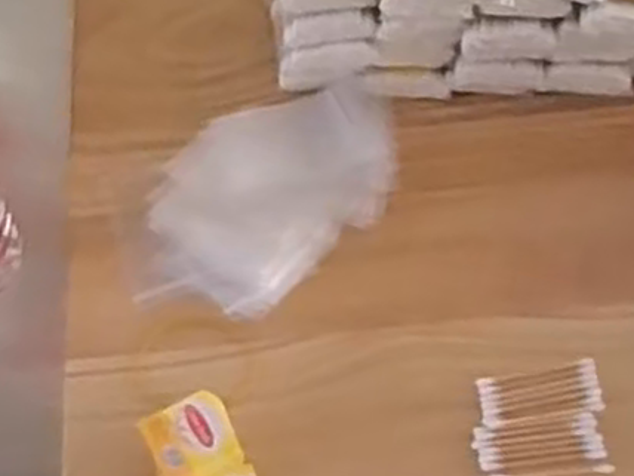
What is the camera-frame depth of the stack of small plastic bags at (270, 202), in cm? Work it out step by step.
Opposite edges: (153, 290), (376, 99)
Real span across the line of sight ~ 18.7 cm
Span in pixels = sqrt((376 - 153)**2 + (290 - 99)**2) = 294 px
Focal length ~ 1060 px
Depth = focal length * real span / span in pixels = 1060 * 18.7 / 294 = 67.4 cm
